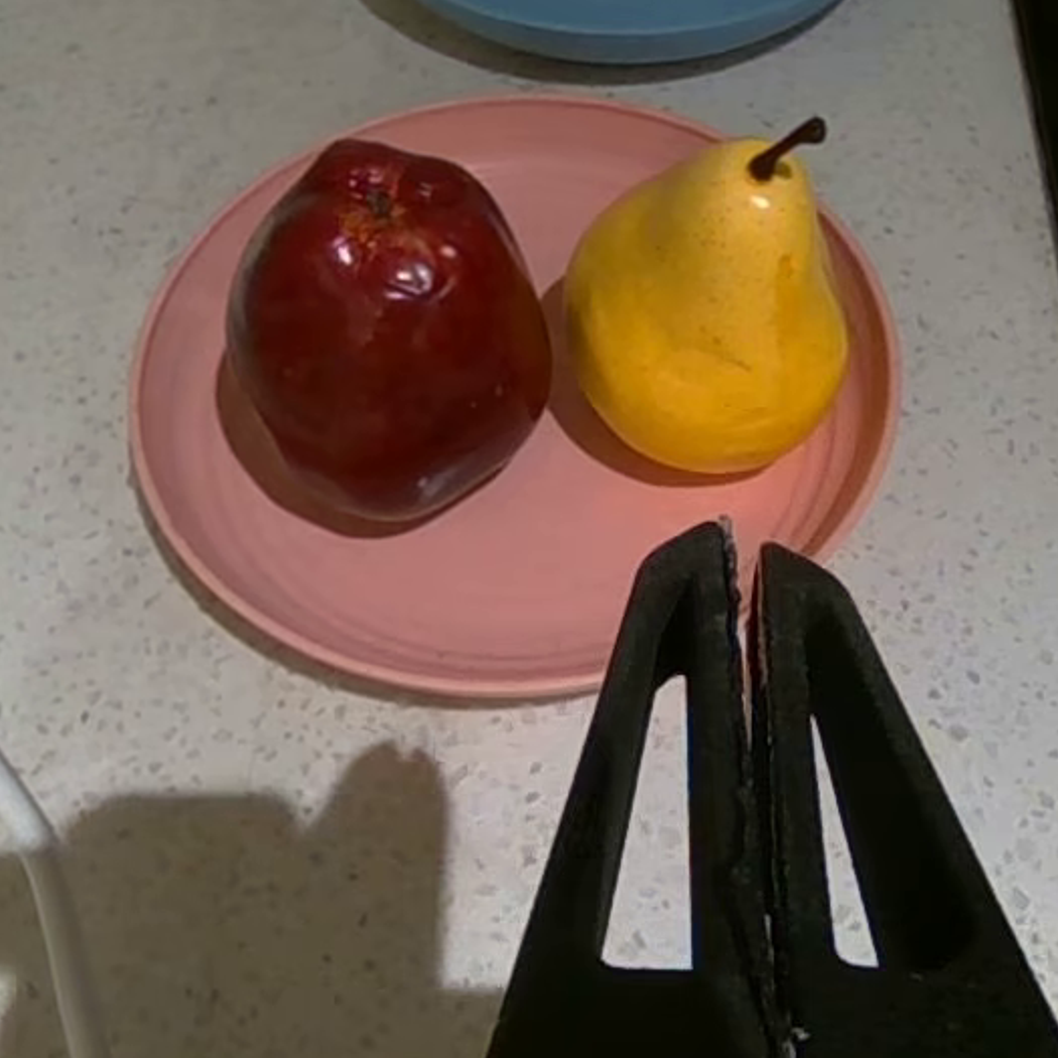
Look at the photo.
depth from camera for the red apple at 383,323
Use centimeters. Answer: 26.7
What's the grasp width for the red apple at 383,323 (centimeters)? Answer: 6.7
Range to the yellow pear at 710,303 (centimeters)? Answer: 28.4
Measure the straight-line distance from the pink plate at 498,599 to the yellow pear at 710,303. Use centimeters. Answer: 8.5
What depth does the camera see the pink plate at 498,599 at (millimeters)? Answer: 316
